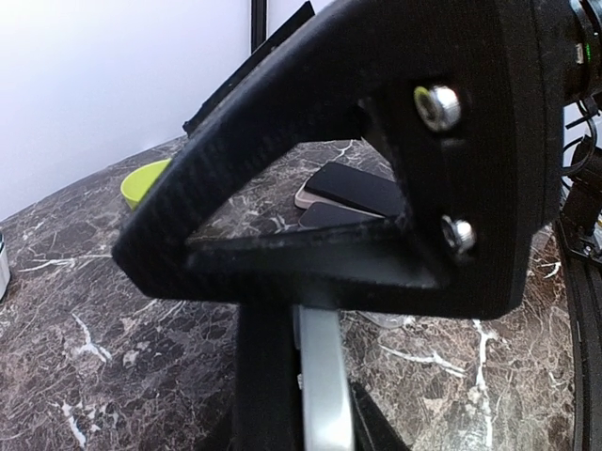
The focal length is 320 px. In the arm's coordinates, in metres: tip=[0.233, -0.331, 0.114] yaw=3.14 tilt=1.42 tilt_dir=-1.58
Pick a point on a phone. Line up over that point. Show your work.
Phone: pixel (326, 377)
Spot straight below the gripper: (301, 398)
Offset right in the image ~ 0.004 m
Offset up in the image ~ -0.014 m (measured parallel to the ground, though from here the point appears above the landing spot)
Image right, in the arm's axes = (cos(yaw), sin(yaw)) = (cos(3.14), sin(3.14)) = (-1.000, 0.002)
Image up, in the arm's axes = (-sin(yaw), cos(yaw)) = (-0.002, -1.000)
Move = offset right * image right + offset up * image up = 0.004 * (-1.000, 0.002) + (-0.014) * (-0.002, -1.000) = (-0.004, 0.014) m
New position = tip + move = (0.233, -0.331) + (-0.004, 0.014) = (0.229, -0.317) m
Distance to move = sqrt((-0.004)**2 + 0.014**2) = 0.015 m
Lined up to begin with (within 0.02 m)? 0.015 < 0.02, so yes
